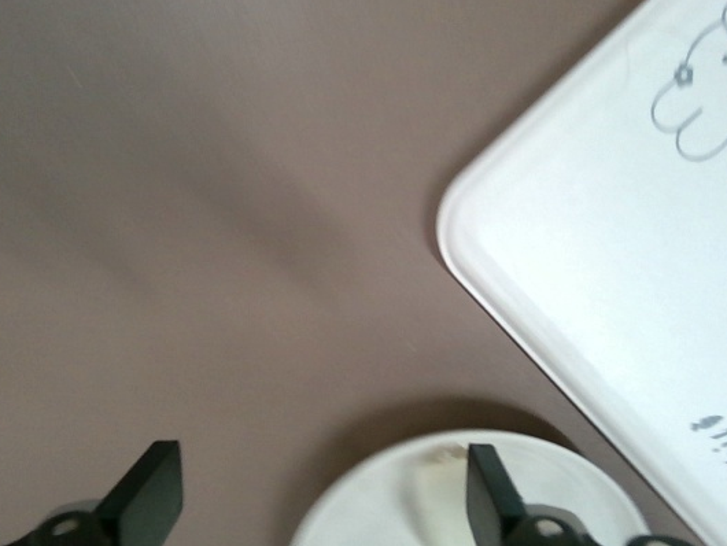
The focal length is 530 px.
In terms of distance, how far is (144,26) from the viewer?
24.9 cm

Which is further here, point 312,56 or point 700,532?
point 700,532

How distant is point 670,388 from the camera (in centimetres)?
28.4

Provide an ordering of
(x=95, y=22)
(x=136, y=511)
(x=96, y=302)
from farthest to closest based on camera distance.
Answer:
(x=96, y=302) → (x=95, y=22) → (x=136, y=511)

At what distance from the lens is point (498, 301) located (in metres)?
0.27

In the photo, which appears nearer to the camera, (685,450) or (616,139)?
(616,139)

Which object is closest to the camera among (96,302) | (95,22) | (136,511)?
(136,511)

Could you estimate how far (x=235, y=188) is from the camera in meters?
0.26

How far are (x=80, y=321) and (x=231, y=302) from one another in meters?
0.08

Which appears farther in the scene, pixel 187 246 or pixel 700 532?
pixel 700 532

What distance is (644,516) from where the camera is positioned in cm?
30.2

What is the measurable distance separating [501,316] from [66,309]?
0.23 metres

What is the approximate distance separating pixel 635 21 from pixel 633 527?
0.26m

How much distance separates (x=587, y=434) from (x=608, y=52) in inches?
7.76

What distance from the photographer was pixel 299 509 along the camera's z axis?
299 millimetres

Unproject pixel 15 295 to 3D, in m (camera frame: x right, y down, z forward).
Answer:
(-0.181, 0.012, 0.272)

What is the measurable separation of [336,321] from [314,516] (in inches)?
4.19

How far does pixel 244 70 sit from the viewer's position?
0.25 m

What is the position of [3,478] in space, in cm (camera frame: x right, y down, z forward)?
(-20.2, 11.5, 29.1)

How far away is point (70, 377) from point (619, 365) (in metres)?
0.29

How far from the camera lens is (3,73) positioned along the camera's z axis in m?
0.25

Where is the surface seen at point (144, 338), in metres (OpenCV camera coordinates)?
(-0.115, 0.034, 0.277)

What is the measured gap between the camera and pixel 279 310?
0.905 ft
